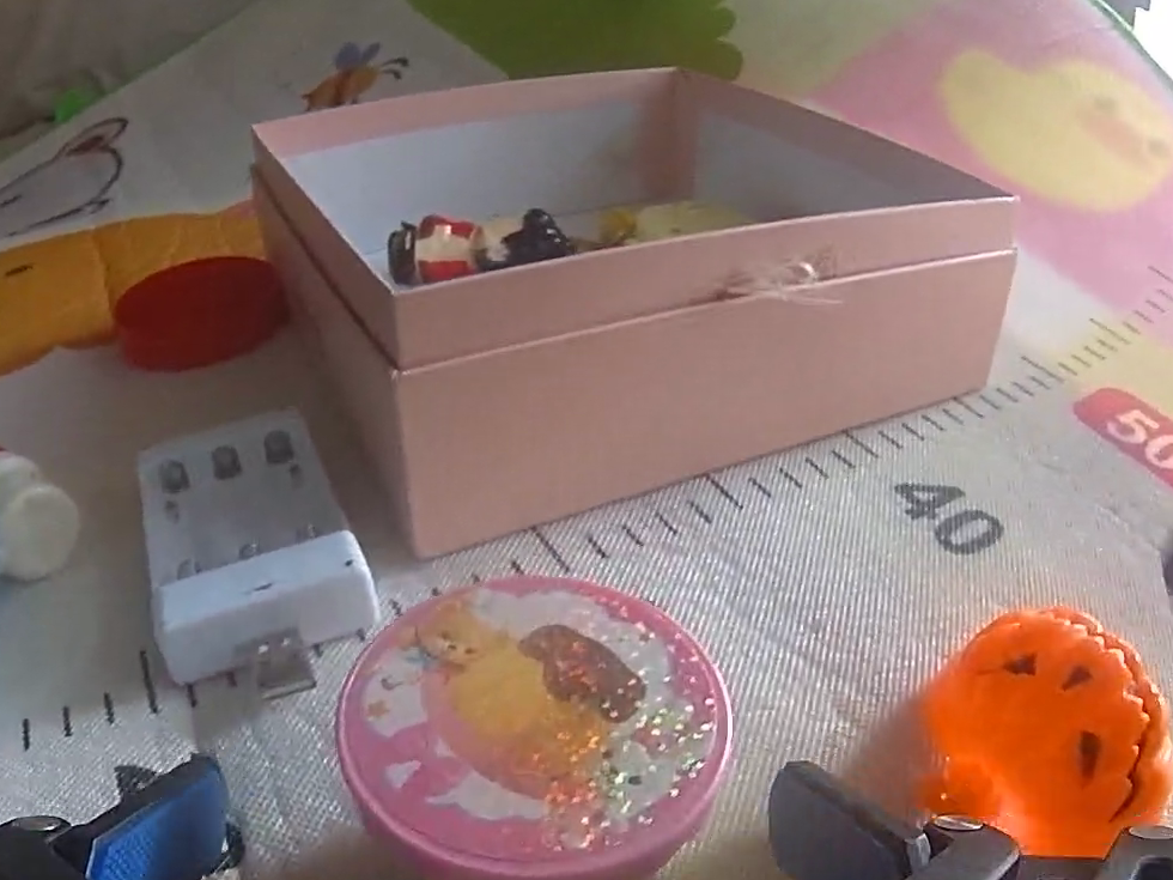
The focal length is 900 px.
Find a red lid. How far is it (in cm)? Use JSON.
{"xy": [198, 315], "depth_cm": 29.9}
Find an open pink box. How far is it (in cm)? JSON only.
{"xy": [646, 291], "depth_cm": 19.4}
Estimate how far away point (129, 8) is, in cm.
102.2
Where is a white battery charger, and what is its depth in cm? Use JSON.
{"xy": [245, 542], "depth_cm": 20.2}
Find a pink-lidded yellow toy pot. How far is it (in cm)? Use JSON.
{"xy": [533, 736], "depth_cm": 11.8}
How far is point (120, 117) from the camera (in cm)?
65.5
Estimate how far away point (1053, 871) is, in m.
0.08
